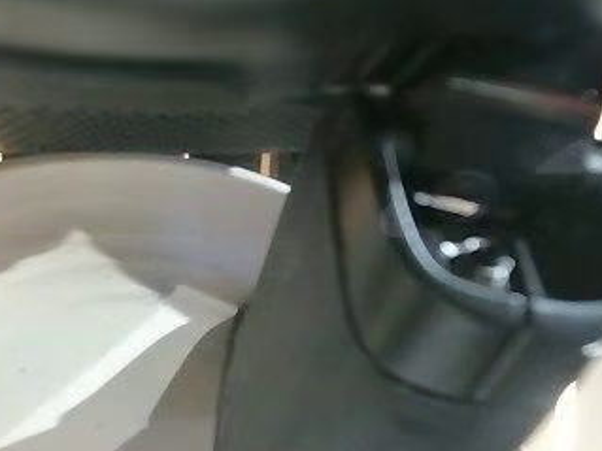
What distance separates the spot at pixel (240, 110) from the camera, in centimeters? Leave out the unit.
6.4
What distance separates the spot at pixel (221, 261) from the camera, in centimeters? Leave out the unit.
10.5
What distance separates the spot at pixel (151, 361) from the camera, in centimeters? Leave out the unit.
10.5
What distance separates the spot at pixel (87, 267) from the camera, in centimeters? Leave out the unit.
9.8
What distance separates the spot at pixel (4, 336) from the camera, in centimeters? Leave out the unit.
9.5
